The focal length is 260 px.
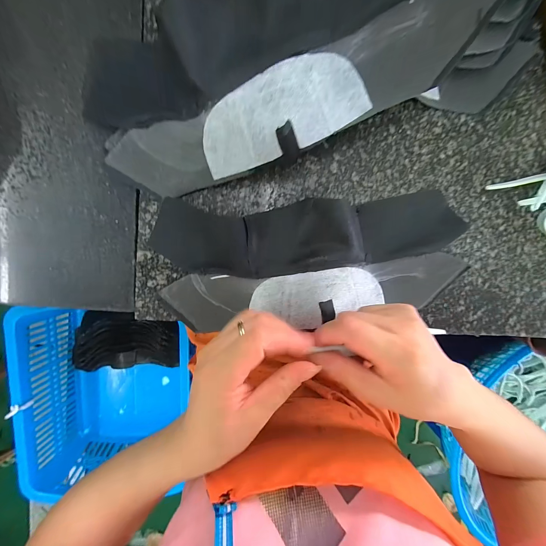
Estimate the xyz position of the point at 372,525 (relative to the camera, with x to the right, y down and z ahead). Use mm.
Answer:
(67, 171, 175)

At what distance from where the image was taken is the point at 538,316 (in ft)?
1.03

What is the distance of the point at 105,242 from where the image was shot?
0.26 meters

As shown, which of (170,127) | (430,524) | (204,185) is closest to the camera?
(430,524)

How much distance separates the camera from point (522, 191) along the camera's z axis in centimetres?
29.1

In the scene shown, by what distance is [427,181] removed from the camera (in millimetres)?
282

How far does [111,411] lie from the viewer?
32.44 inches

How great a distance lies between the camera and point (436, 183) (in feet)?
0.93

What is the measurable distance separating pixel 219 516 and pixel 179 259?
20.9cm

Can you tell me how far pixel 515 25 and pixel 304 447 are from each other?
0.42 m

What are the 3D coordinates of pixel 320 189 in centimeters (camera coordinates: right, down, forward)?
(5.1, -8.8, 27.3)

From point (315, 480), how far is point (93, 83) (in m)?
0.38

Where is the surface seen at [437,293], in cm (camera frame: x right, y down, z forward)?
(18.6, 2.3, 29.2)

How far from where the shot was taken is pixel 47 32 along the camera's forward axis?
0.765ft

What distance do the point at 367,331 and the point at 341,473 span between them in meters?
0.11

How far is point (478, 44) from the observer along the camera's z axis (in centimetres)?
23.9

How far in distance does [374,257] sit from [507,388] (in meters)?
0.60

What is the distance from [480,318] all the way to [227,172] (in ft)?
1.09

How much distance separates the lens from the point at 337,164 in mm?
272

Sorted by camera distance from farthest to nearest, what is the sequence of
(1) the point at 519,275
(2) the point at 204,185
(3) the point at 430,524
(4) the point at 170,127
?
(1) the point at 519,275 > (2) the point at 204,185 > (4) the point at 170,127 > (3) the point at 430,524

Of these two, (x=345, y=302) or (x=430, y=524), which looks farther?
(x=345, y=302)

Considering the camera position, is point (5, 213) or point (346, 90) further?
point (5, 213)

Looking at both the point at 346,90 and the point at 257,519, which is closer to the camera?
the point at 257,519
